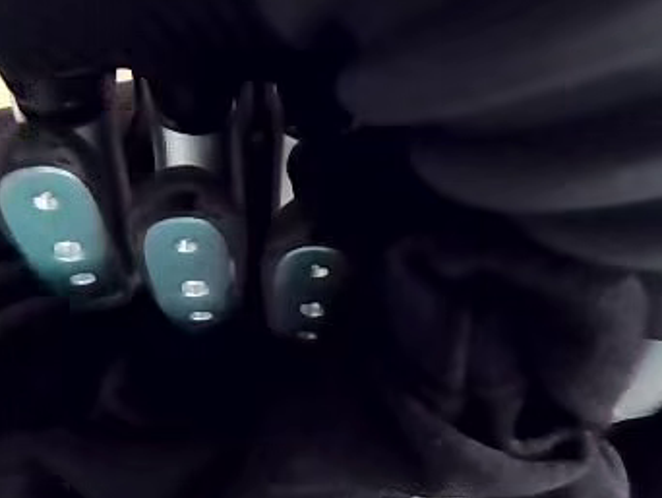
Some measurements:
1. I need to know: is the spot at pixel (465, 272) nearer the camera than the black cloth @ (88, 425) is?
yes
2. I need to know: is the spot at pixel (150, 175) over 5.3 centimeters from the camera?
yes
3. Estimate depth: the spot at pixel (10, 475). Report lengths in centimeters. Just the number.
9.6
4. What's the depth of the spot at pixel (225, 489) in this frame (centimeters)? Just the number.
8.9
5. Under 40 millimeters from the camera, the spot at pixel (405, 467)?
no
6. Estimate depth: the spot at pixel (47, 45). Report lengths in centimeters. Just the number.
7.6
